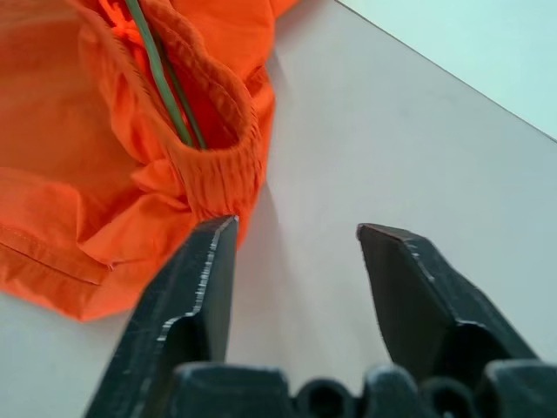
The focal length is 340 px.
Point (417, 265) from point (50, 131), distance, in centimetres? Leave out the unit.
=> 22.5
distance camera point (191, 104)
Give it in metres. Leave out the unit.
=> 0.169
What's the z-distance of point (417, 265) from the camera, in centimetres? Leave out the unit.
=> 6.9
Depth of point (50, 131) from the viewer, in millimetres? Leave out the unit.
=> 208
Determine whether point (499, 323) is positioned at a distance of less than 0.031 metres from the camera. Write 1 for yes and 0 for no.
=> 0
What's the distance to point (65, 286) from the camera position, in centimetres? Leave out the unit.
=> 17.2
